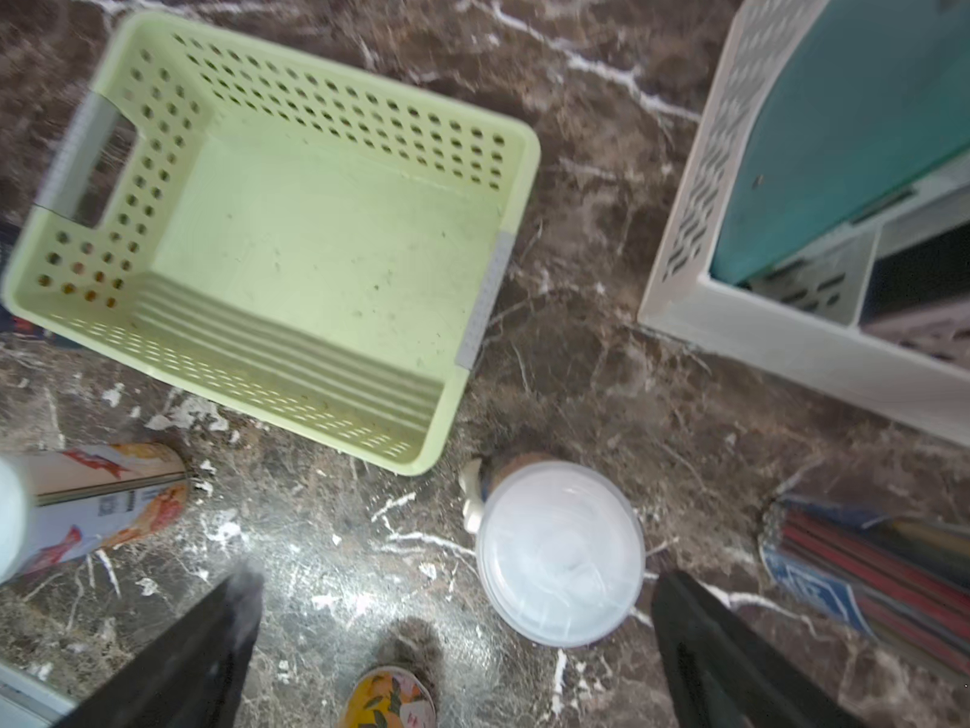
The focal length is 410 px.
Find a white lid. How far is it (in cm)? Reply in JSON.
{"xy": [558, 544], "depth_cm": 16.1}
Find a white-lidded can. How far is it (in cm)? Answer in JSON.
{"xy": [0, 517], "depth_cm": 20.1}
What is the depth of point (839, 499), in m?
0.290
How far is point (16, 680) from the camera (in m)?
0.310
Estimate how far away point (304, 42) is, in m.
0.361
